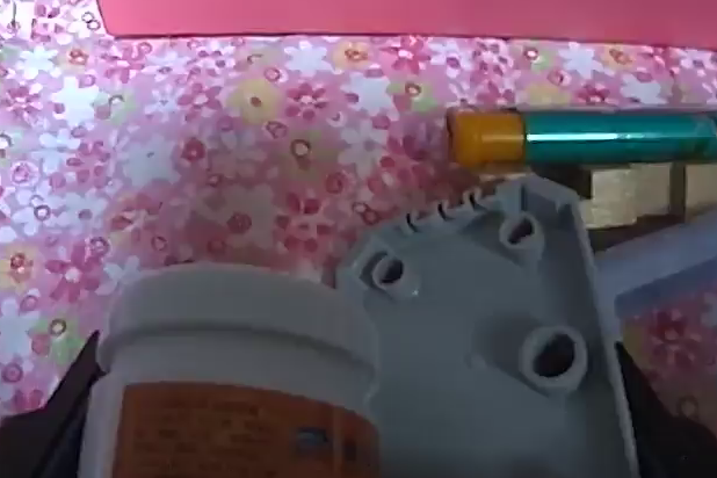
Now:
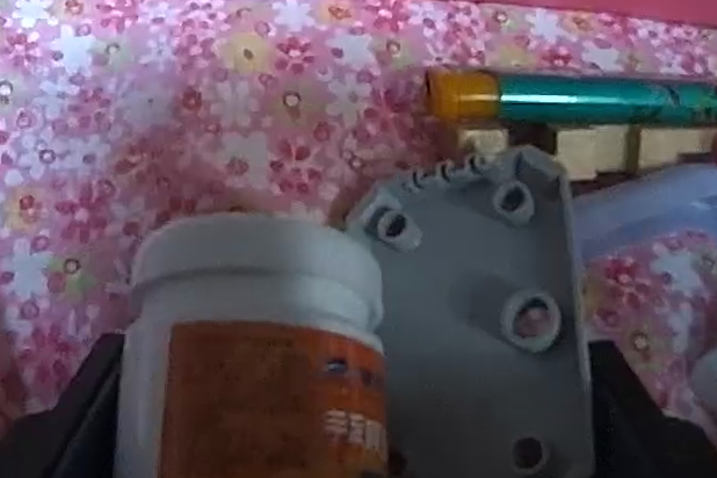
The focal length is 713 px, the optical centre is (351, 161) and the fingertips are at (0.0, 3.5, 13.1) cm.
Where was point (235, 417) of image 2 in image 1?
out of view
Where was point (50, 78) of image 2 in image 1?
[50, 131]
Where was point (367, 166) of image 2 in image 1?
[381, 218]
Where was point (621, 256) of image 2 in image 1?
[667, 310]
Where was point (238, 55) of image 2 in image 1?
[245, 102]
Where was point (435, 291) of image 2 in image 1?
[441, 339]
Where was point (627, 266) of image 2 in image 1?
[674, 320]
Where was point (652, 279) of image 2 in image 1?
[703, 334]
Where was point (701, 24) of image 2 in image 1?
out of view
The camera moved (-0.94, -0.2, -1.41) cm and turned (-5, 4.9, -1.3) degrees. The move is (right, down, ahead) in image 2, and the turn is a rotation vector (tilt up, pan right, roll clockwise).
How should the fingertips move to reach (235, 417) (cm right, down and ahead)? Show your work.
In image 1: out of view, so can't triangulate
Depth by eye ≈ 8.6 cm
Right of the camera ≈ -1.5 cm
Down from the camera ≈ 3.3 cm
Offset = (right, down, depth) - fingertips = (-1.5, 3.3, 8.6) - (0.0, 3.5, 13.1) = (-1.5, -0.2, -4.5) cm
Between the fingers? maybe
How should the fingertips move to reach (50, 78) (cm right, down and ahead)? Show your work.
In image 1: (50, 131)
Lens distortion: significant, but it mostly cancels in the depth
Without the rotation = (50, 131) rotated by (5, -4.9, 1.3) degrees = (-26, 58)
Disparity in x = -26 - 50 = -76 px
Pixels from centre = -26 - 351 = -377 px
Depth = (focal length × move right - pixels from centre × move ahead) / disparity = (713 × (-0.94) - (-377) × (-1.41)) / (-76) = (-670.22 - 531.57) / (-76) = -1201.79 / (-76) = 15.8 cm
Right of the camera ≈ -7.1 cm
Down from the camera ≈ -2.0 cm
Offset = (right, down, depth) - fingertips = (-7.1, -2.0, 15.8) - (0.0, 3.5, 13.1) = (-7.1, -5.5, 2.7) cm
Between the fingers? no
